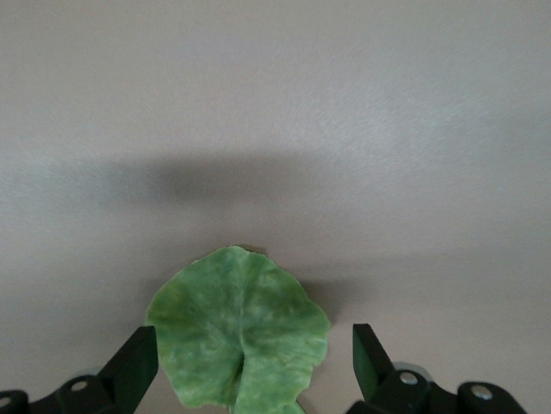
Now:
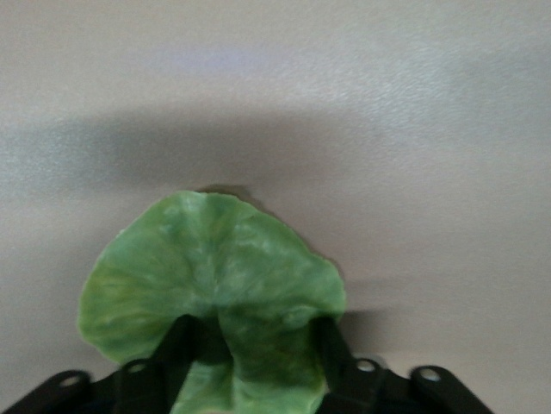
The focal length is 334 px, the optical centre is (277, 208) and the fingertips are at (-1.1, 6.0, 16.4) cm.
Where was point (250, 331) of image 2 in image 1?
[260, 343]
